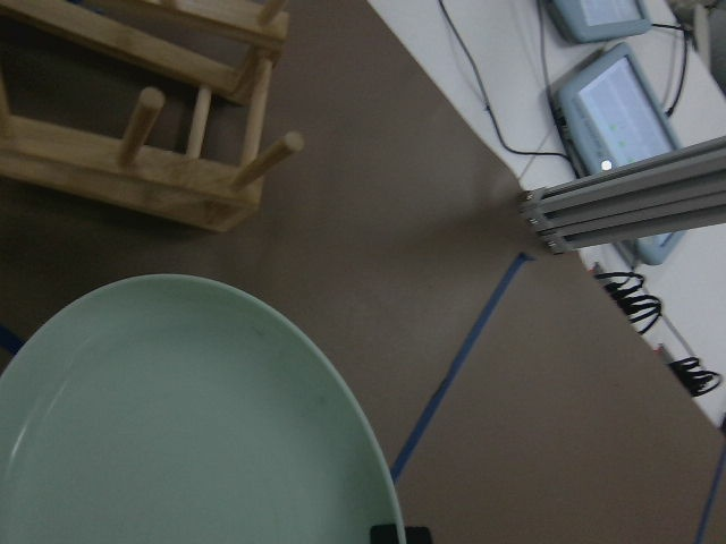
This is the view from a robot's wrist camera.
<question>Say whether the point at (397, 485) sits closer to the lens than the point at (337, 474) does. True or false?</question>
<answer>false</answer>
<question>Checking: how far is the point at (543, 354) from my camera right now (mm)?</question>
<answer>Approximately 567 mm.</answer>
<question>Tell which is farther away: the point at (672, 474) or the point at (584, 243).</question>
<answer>The point at (672, 474) is further away.</answer>
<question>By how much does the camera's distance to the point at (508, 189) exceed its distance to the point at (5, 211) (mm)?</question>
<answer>Roughly 271 mm.</answer>
